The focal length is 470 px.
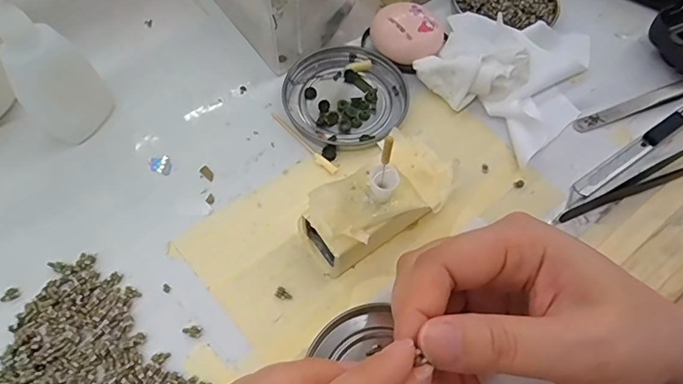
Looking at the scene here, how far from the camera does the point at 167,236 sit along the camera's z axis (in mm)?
258

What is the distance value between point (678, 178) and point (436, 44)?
0.556ft

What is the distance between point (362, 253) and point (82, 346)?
0.479ft

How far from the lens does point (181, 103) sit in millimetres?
302

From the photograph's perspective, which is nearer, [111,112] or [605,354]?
[605,354]

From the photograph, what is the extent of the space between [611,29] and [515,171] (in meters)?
0.160

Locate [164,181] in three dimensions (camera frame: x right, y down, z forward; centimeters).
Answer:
(-10.4, -0.6, 27.6)

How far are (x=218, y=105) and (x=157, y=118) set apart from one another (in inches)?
1.52

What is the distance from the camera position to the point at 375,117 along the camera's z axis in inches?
11.86

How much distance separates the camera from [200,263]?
25.2 centimetres

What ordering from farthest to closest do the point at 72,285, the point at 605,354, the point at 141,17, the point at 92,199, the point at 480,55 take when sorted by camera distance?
the point at 141,17
the point at 480,55
the point at 92,199
the point at 72,285
the point at 605,354

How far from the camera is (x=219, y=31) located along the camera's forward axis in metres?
0.331

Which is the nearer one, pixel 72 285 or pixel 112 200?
pixel 72 285

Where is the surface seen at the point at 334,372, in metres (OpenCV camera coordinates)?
(-0.002, 0.059, 0.152)

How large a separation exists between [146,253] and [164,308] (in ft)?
0.109

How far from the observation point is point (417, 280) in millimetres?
175

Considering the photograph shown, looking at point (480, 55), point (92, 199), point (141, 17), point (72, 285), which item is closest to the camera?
point (72, 285)

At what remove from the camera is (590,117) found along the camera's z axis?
1.010ft

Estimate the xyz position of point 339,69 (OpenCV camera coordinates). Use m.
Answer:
(-0.002, -0.083, 0.319)

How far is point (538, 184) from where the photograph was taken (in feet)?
0.935

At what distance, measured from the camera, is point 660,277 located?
0.261 meters

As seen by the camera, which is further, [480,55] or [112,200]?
[480,55]

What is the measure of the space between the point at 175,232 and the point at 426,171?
0.142 m
